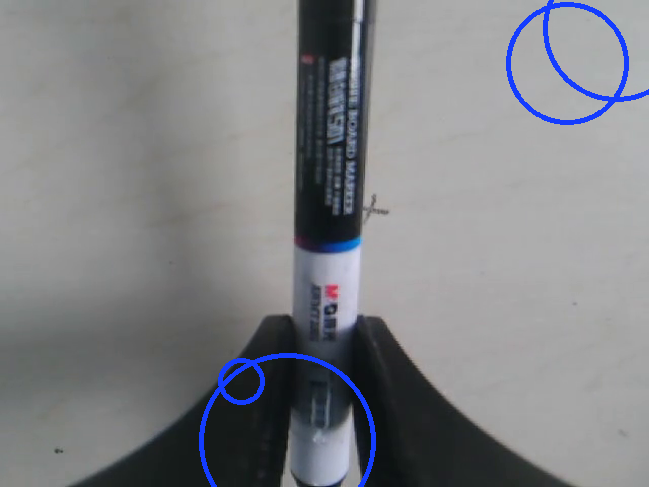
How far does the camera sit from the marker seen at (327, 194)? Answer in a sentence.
I'd estimate 9.4 cm.
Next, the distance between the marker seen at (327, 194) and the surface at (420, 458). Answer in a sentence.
My estimate is 4.8 cm.
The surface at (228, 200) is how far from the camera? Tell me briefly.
Roughly 13.3 cm.
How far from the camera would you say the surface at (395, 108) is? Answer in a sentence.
That's 12.9 cm.
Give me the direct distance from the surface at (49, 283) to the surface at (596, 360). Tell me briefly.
Best guess: 15.7 cm.
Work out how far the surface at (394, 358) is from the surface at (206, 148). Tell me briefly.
Best guess: 7.2 cm.
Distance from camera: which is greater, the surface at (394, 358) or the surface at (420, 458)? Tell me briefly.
The surface at (394, 358), by depth.
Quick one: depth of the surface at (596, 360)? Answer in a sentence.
I'd estimate 14.7 cm.
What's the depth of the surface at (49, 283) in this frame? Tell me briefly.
About 13.8 cm from the camera.
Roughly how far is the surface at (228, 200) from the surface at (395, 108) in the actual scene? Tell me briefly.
roughly 5.0 cm
